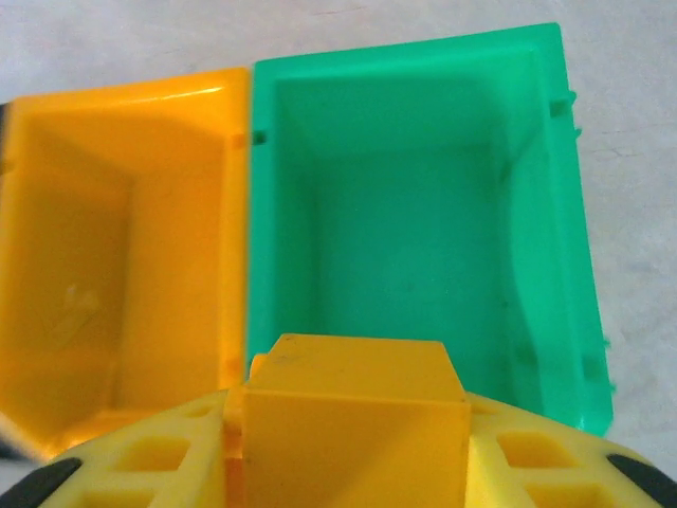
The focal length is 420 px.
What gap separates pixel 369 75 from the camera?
16.7cm

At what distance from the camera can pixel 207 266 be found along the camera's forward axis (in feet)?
0.800

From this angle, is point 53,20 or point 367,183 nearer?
point 367,183

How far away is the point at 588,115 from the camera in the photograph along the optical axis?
0.220 m

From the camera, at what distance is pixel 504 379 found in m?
0.204

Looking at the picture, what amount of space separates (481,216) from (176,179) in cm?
18.2

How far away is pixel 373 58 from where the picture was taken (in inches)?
6.43

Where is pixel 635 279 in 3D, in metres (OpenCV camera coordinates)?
(0.148, 0.012, 0.202)

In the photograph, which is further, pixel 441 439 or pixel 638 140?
pixel 638 140

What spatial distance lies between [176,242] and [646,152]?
0.262 meters

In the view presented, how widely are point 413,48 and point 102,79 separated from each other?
0.779 ft

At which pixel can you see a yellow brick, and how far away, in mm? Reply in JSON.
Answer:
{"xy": [349, 407], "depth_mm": 67}

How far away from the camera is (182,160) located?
24.4 centimetres

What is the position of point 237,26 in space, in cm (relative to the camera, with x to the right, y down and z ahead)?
(-6.4, -15.3, 27.6)

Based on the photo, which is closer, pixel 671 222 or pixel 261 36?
pixel 671 222

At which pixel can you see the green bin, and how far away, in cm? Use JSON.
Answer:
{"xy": [424, 191], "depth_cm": 22.8}

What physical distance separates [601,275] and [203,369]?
0.707 ft

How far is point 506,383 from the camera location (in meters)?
0.204

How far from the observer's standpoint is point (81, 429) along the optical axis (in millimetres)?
203
